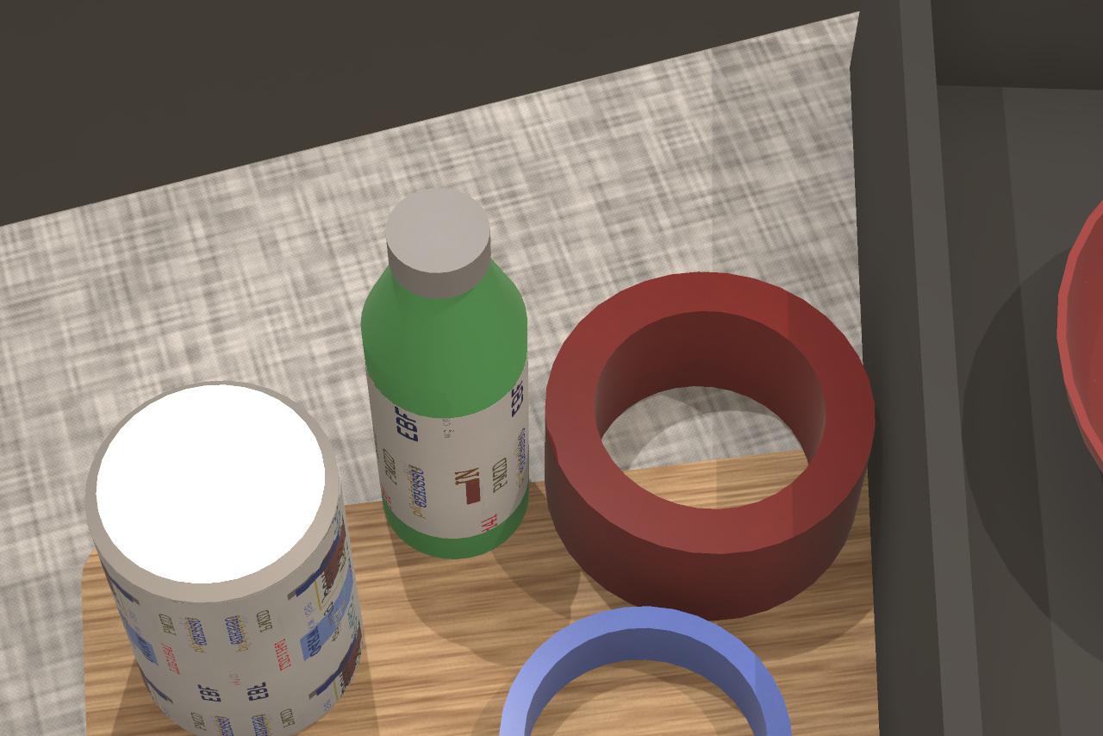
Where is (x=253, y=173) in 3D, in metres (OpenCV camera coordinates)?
(-0.113, -0.074, 0.852)

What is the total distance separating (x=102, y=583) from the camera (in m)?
0.757

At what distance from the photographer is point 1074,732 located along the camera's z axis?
0.726 metres

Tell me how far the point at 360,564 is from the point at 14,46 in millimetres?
1243

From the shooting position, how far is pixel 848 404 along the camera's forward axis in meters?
0.739

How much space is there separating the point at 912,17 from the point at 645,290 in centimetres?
12.6

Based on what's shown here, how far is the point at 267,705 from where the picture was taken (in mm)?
699

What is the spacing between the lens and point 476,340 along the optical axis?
2.178ft

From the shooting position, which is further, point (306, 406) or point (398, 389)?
point (306, 406)

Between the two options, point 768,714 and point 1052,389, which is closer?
point 768,714

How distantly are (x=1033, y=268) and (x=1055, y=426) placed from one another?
6.7 centimetres

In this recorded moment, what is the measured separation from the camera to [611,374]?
2.494 ft

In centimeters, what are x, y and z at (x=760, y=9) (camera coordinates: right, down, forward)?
(17.8, -30.6, 191.8)

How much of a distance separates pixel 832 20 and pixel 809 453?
0.674 ft

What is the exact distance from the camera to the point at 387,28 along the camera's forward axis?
1.904 meters

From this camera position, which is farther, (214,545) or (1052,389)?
(1052,389)

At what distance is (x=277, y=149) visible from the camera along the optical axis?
6.021ft
